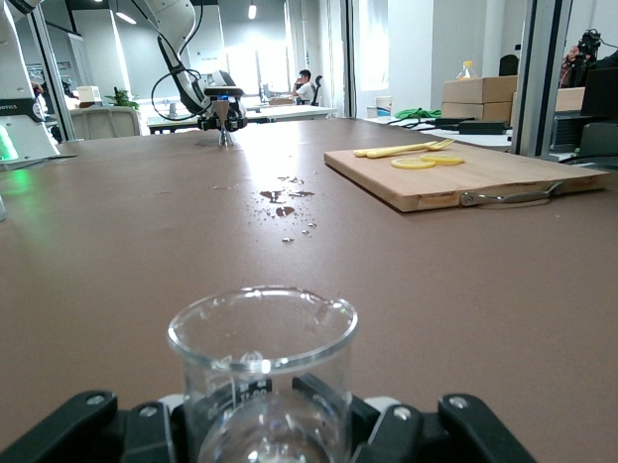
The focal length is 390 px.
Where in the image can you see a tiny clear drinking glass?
(264, 377)

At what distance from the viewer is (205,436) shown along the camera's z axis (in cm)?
10.6

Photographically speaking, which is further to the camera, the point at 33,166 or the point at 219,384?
the point at 33,166

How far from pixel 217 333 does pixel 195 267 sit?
0.15 metres

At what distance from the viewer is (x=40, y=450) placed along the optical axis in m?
0.09

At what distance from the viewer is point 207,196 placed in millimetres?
495

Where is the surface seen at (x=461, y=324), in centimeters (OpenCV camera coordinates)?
(7.8, 4.8, 19.5)

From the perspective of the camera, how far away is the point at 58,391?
0.17 m

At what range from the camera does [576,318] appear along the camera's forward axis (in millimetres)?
192

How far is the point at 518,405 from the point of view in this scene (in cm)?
14.3

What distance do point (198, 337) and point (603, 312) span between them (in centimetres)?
20.1

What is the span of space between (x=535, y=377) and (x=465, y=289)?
75mm

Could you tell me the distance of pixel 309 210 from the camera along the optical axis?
1.330 feet

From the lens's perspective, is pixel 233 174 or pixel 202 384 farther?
pixel 233 174

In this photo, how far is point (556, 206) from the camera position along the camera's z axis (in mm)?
365

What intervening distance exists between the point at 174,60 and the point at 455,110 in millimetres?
851

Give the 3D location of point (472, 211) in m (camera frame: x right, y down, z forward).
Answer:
(0.158, -0.019, 0.368)

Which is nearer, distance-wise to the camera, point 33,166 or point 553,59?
point 553,59
